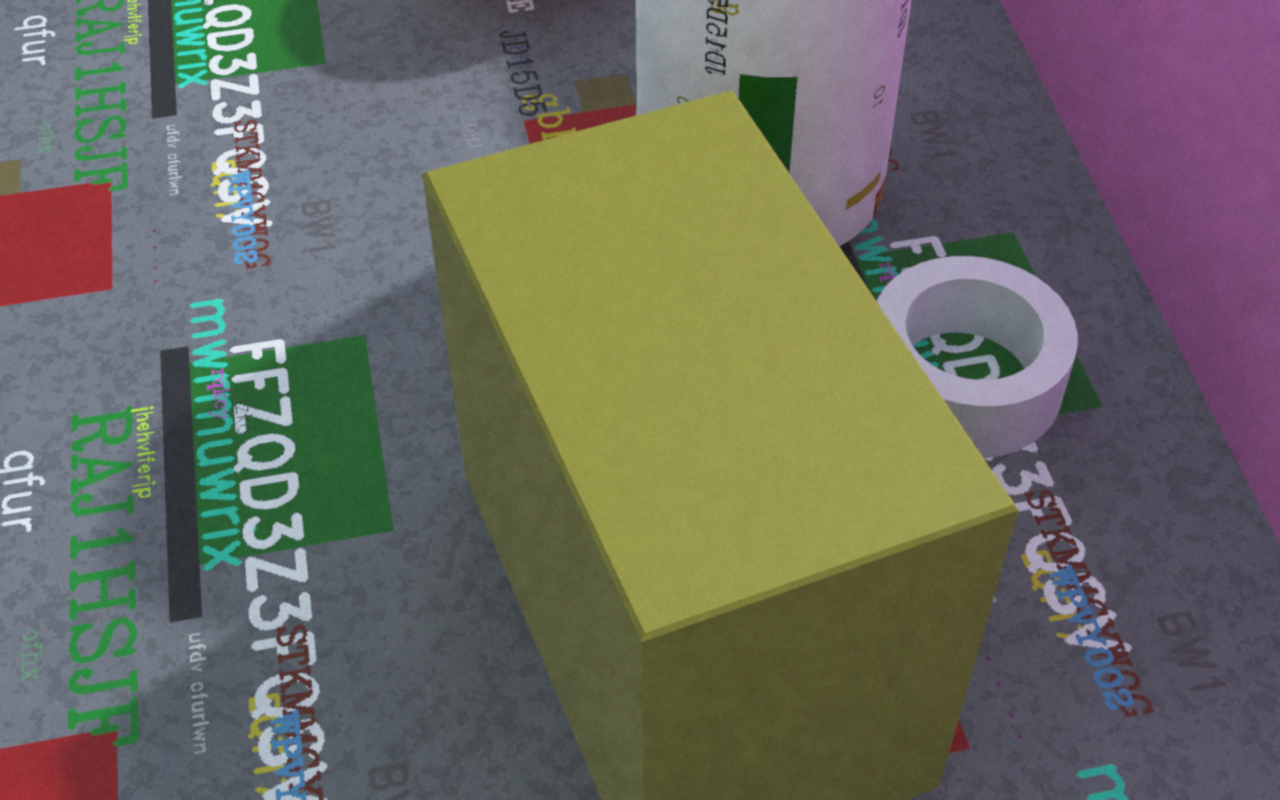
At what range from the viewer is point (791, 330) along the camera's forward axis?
0.918ft

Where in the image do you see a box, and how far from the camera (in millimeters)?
[711, 466], 261 millimeters

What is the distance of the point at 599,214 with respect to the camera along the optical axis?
298 millimetres

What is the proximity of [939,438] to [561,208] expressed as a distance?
0.271ft

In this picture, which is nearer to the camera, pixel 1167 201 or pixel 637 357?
pixel 637 357

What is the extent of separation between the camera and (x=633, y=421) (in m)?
0.267

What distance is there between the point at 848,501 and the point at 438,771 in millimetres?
120

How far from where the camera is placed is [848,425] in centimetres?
26.6

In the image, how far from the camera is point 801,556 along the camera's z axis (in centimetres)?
25.0

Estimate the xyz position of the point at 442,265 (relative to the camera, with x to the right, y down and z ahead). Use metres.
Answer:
(-0.038, -0.026, 0.317)

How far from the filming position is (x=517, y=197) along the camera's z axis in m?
0.301

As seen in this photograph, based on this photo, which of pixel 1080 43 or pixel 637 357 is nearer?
pixel 637 357

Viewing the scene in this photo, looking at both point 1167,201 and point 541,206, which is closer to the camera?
point 541,206

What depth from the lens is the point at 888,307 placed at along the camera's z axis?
15.24 inches

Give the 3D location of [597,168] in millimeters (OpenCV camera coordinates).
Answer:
(-8, -43, 306)

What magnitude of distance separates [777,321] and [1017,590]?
0.366 ft

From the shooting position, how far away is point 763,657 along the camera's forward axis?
0.851 ft
